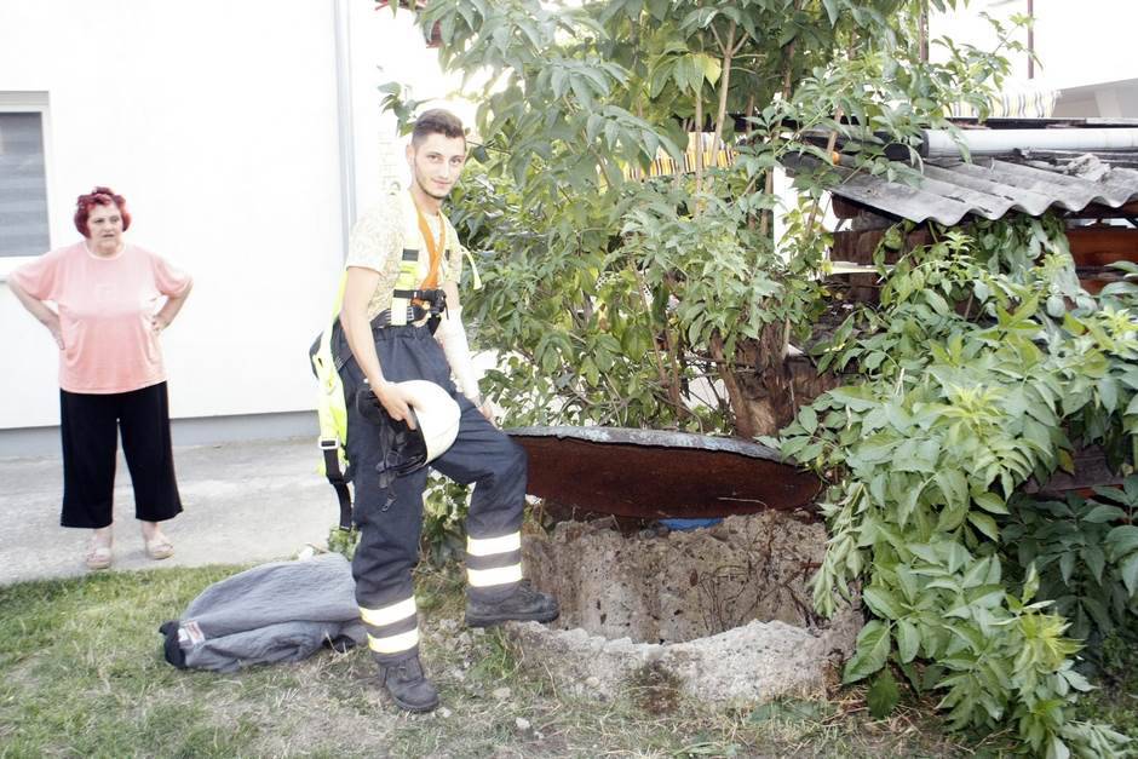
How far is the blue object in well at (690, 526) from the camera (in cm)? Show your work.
Edges: (658, 523), (719, 523)
Real size ~ 25.9 cm
Size in the image = 719 - 658 = 61 px
Focal length ~ 1030 px
Depth = focal length * real size / size in the image = 1030 * 25.9 / 61 = 437.3 cm
